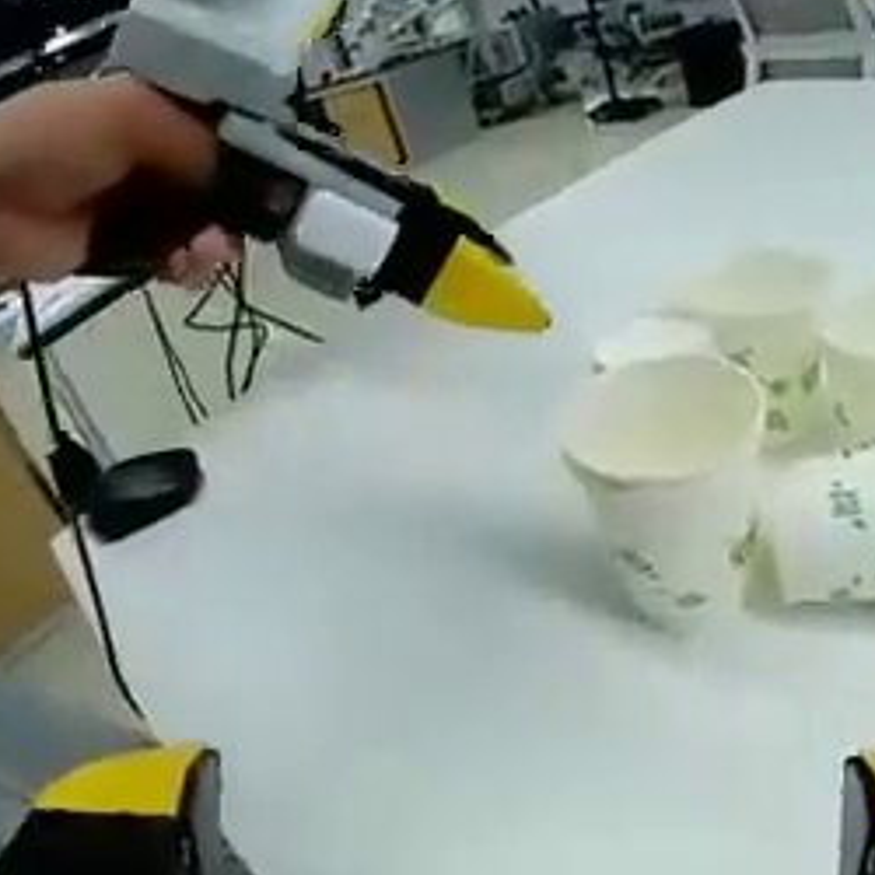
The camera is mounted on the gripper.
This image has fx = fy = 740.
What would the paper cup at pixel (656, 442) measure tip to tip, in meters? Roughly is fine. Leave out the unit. 0.10
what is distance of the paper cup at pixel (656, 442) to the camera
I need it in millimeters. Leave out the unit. 257
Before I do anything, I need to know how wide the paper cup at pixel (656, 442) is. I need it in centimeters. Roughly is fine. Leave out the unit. 6
